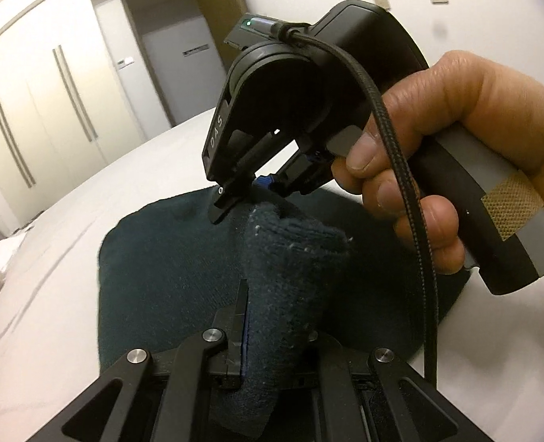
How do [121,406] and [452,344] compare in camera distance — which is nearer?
[121,406]

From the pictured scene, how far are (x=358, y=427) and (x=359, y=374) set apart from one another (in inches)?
1.11

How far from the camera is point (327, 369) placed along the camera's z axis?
0.225ft

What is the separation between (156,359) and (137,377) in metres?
0.01

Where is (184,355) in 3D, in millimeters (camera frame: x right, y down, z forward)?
(-28, 44, 68)

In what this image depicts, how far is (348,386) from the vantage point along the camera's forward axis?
60mm

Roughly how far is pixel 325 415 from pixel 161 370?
54mm

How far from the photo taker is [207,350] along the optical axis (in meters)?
0.07

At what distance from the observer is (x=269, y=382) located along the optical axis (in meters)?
0.07

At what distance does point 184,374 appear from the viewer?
60 millimetres

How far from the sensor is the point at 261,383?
68 mm

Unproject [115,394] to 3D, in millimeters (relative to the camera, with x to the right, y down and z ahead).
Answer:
(-48, 54, 51)

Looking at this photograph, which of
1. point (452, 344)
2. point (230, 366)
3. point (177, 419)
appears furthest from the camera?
point (452, 344)

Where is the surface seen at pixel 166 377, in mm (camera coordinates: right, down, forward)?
(-34, 51, 64)

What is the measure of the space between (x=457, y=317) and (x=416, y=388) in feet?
0.37

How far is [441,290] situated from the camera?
0.464 ft

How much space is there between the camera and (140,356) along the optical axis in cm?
6.6

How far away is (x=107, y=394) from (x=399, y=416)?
0.09 metres

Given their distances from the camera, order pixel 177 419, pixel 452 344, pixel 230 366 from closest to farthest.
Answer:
pixel 177 419 → pixel 230 366 → pixel 452 344

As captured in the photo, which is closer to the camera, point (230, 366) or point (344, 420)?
point (344, 420)

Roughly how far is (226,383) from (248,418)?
2.0 cm

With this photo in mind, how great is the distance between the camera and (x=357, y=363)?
74mm
